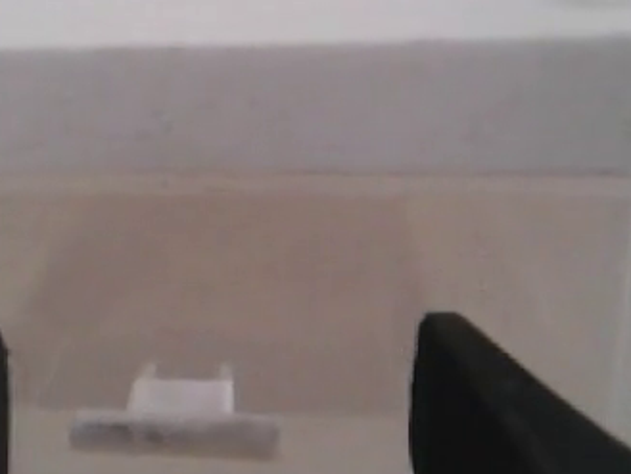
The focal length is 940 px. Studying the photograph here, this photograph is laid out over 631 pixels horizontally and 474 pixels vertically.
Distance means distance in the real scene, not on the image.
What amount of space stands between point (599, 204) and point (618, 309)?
0.058 feet

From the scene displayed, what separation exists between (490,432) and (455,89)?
49mm

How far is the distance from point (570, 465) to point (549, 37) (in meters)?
0.058

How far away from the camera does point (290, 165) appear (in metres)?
0.131

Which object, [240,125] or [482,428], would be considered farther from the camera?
[240,125]

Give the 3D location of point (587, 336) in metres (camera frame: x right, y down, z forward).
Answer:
(0.040, 0.015, 0.151)

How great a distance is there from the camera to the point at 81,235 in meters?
0.154

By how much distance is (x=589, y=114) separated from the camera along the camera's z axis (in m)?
0.126

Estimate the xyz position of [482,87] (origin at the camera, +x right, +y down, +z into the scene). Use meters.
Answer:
(0.022, -0.020, 0.125)

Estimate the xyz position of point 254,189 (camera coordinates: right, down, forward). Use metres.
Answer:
(-0.009, -0.007, 0.137)

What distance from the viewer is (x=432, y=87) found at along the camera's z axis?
4.94 inches

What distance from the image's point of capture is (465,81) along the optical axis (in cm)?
12.5

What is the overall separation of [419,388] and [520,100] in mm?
40

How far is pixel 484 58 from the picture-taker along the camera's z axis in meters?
0.124

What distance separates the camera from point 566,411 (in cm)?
9.7

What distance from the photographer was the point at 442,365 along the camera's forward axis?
0.350 ft

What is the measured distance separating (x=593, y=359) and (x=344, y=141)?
0.054 metres

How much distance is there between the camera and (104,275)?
15.6 centimetres

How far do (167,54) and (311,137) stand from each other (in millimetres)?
23
